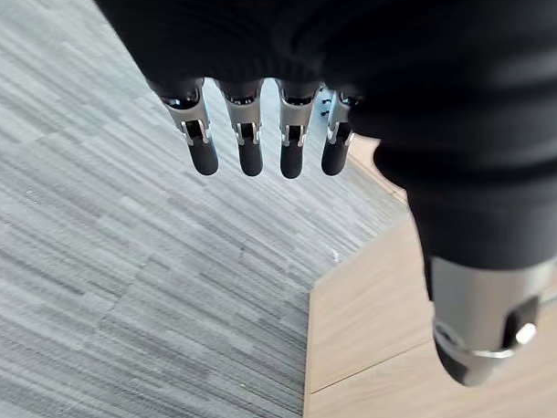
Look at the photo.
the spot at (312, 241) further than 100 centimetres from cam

yep

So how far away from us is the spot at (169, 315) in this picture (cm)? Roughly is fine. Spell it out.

seventy-four centimetres

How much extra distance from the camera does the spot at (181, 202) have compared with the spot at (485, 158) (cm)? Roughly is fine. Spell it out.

one hundred centimetres

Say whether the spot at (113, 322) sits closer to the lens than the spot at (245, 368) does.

yep

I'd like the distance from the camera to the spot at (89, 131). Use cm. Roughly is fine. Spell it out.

one hundred one centimetres

